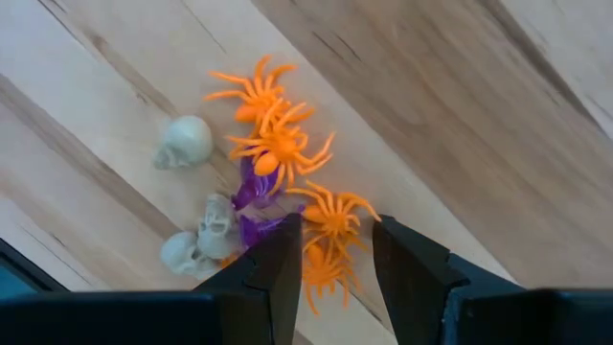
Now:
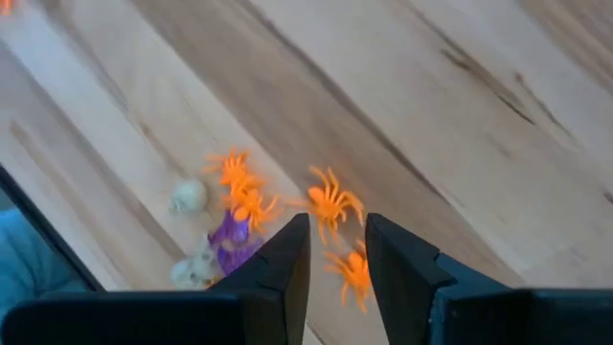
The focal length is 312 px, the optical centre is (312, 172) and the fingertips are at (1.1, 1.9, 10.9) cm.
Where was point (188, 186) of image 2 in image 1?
[183, 126]
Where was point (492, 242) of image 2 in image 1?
out of view
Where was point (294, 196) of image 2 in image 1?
[358, 132]
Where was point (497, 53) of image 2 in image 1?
out of view
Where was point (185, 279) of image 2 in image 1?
[184, 261]
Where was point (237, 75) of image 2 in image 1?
out of view
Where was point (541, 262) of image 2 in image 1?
out of view
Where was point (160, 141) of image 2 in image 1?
[125, 58]
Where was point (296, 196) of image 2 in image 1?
[362, 132]
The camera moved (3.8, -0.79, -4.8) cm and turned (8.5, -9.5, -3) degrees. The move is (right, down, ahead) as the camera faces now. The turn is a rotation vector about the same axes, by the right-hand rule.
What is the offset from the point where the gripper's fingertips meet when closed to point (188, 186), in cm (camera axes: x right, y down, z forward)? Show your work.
Match in image 1: (183, 126)
Lens distortion: small
With the camera's turn undone = (183, 126) rotated by (-8.5, 9.5, 3) degrees = (243, 169)
Shift in x = 243 - 188 = 55 px
Pixels from centre = 243 - 312 = -69 px
Depth = (focal length × move right - pixels from centre × move ahead) / shift = (312 × 3.8 - (-69) × (-4.8)) / 55 = (1185.6 - 331.2) / 55 = 854.4 / 55 = 15.5 cm
Right of the camera = (x - centre x) × depth / focal length = (188 - 312) × 15.5 / 312 = -6.2 cm
Down from the camera = (y - centre y) × depth / focal length = (186 - 172) × 15.5 / 312 = 0.7 cm
From the fingertips = (right, down, depth) - fingertips = (-6.2, 0.7, 15.5) - (1.1, 1.9, 10.9) = (-7.3, -1.2, 4.6) cm
Between the fingers? no
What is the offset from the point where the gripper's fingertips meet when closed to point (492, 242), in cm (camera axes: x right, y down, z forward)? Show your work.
Match in image 1: out of view, so can't triangulate
Depth ≈ 11.2 cm
Right of the camera = (x - centre x) × depth / focal length = (492 - 312) × 11.2 / 312 = 6.5 cm
Down from the camera = (y - centre y) × depth / focal length = (242 - 172) × 11.2 / 312 = 2.5 cm
From the fingertips = (right, down, depth) - fingertips = (6.5, 2.5, 11.2) - (1.1, 1.9, 10.9) = (5.4, 0.6, 0.3) cm
Between the fingers? no
